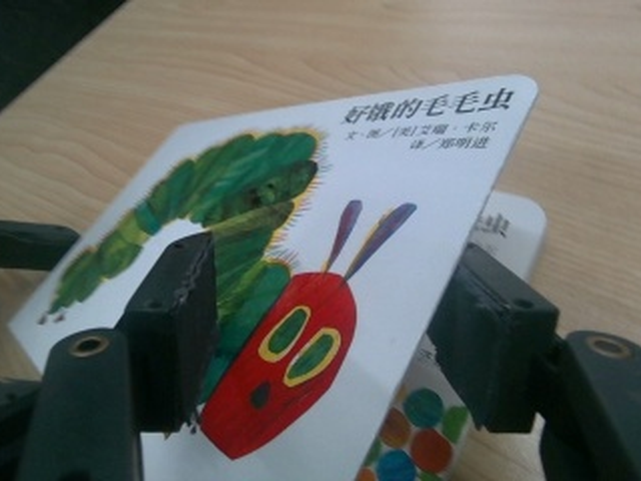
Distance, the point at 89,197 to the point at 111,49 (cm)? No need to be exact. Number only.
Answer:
21
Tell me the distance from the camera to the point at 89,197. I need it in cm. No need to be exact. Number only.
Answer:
25
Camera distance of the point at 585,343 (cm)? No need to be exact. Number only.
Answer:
7
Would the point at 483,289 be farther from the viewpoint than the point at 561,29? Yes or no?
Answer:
no
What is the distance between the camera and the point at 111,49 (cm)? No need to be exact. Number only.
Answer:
38
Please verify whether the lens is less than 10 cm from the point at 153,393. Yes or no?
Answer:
yes
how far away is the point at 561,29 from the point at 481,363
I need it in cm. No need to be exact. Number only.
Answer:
19
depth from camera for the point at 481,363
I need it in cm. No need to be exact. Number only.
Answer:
8
